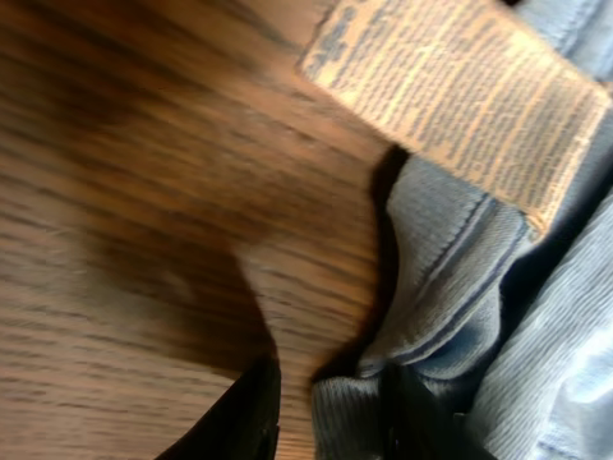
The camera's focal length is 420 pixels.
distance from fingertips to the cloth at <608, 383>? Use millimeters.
about 96 millimeters
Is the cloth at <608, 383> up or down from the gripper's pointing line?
down
